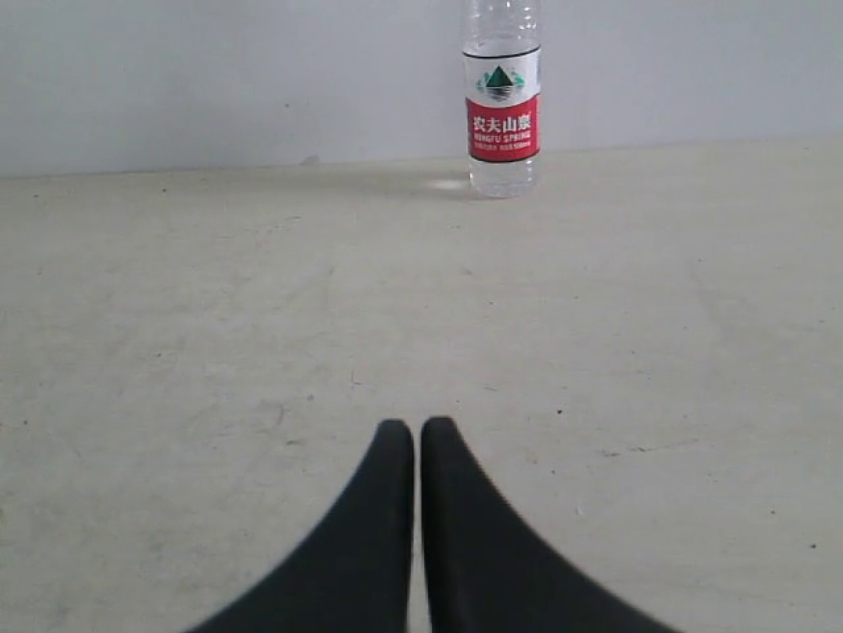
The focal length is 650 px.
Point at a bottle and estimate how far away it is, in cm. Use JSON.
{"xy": [502, 49], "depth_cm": 51.2}
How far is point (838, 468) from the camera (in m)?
0.317
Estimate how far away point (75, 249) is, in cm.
59.1
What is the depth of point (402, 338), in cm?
43.6
